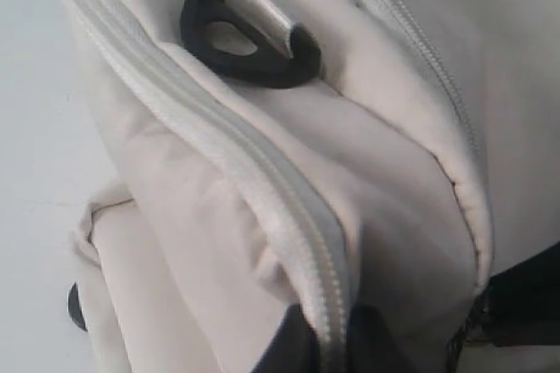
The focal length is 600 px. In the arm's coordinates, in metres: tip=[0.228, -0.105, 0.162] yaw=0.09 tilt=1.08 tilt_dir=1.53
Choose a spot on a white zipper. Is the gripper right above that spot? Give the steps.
White zipper: pixel (304, 232)
Going straight down, the gripper lands at: (334, 349)
Gap right in the picture ~ -0.011 m
Gap up in the picture ~ 0.010 m
Picture right, in the arm's axes = (cos(yaw), sin(yaw)) = (cos(0.09), sin(0.09)) = (0.996, 0.090)
Picture up, in the arm's axes = (-sin(yaw), cos(yaw)) = (-0.090, 0.996)
Move = gap right * picture right + gap up * picture up = -0.011 * (0.996, 0.090) + 0.010 * (-0.090, 0.996) = (-0.012, 0.009) m
Goal = tip + move = (0.228, -0.105) + (-0.012, 0.009) = (0.216, -0.096) m
Distance to move = sqrt((-0.012)**2 + 0.009**2) = 0.015 m
Lined up (within 0.02 m)? 0.015 < 0.02, so yes
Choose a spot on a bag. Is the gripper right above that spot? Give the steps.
Bag: pixel (417, 106)
Going straight down, the gripper lands at: (334, 349)
Gap right in the picture ~ 0.017 m
Gap up in the picture ~ 0.057 m
Picture right, in the arm's axes = (cos(yaw), sin(yaw)) = (cos(0.09), sin(0.09)) = (0.996, 0.090)
Picture up, in the arm's axes = (-sin(yaw), cos(yaw)) = (-0.090, 0.996)
Move = gap right * picture right + gap up * picture up = 0.017 * (0.996, 0.090) + 0.057 * (-0.090, 0.996) = (0.012, 0.058) m
Goal = tip + move = (0.228, -0.105) + (0.012, 0.058) = (0.240, -0.047) m
Distance to move = sqrt(0.012**2 + 0.058**2) = 0.059 m
Lined up (within 0.02 m)? 0.059 >= 0.02, so no
